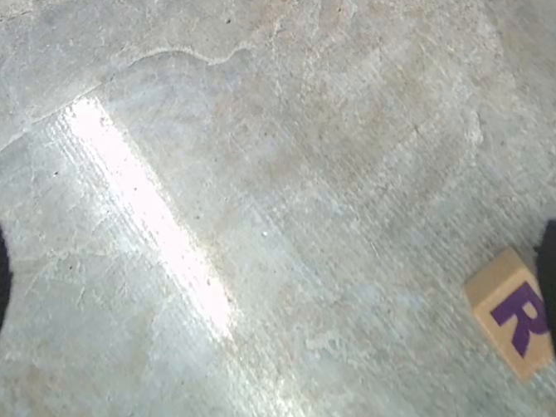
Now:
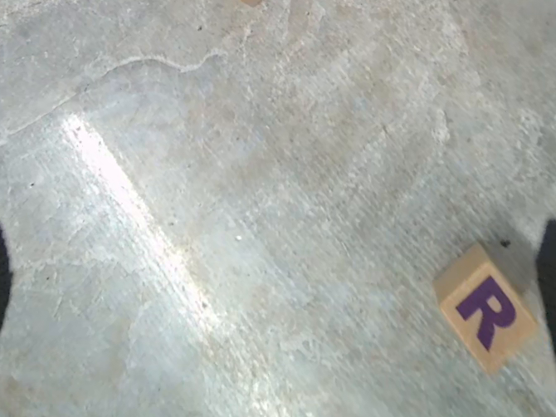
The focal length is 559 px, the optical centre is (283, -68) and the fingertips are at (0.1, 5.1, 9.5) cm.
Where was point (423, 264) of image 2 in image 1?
[453, 267]
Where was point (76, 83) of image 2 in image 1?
[102, 72]
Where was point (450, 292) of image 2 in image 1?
[484, 297]
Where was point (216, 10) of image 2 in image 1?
[245, 3]
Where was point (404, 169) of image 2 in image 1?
[435, 170]
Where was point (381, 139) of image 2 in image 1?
[412, 139]
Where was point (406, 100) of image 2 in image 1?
[438, 101]
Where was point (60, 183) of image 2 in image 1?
[84, 172]
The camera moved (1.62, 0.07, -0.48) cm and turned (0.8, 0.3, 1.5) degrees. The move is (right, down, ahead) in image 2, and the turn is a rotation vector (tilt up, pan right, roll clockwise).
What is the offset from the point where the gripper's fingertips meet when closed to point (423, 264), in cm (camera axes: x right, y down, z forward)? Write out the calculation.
In image 1: (453, 267)
Lens distortion: small
Corrected for the turn = (453, 267) rotated by (-0.8, -0.3, -1.5) degrees = (460, 273)
Parallax in x = 460 - 423 = 37 px
Pixels from centre = 460 - 283 = 177 px
Depth = (focal length * move right - pixels from centre * move ahead) / parallax = (559 * 1.62 - 177 * (-0.48)) / 37 = (905.58 - (-84.96)) / 37 = 990.54 / 37 = 26.8 cm
Right of the camera ≈ 6.8 cm
Down from the camera ≈ 14.9 cm
Offset = (right, down, depth) - fingertips = (6.8, 14.9, 26.8) - (0.1, 5.1, 9.5) = (6.7, 9.8, 17.3) cm
Between the fingers? no
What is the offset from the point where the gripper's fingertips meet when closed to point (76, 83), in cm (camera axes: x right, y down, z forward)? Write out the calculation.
In image 1: (102, 72)
Lens distortion: small
Corrected for the turn = (102, 72) rotated by (-0.8, -0.3, -1.5) degrees = (102, 85)
Parallax in x = 102 - 76 = 26 px
Pixels from centre = 102 - 283 = -181 px
Depth = (focal length * move right - pixels from centre * move ahead) / parallax = (559 * 1.62 - (-181) * (-0.48)) / 26 = (905.58 - 86.88) / 26 = 818.7 / 26 = 31.5 cm
Right of the camera ≈ -11.6 cm
Down from the camera ≈ 7.9 cm
Offset = (right, down, depth) - fingertips = (-11.6, 7.9, 31.5) - (0.1, 5.1, 9.5) = (-11.7, 2.8, 22.0) cm
Between the fingers? no
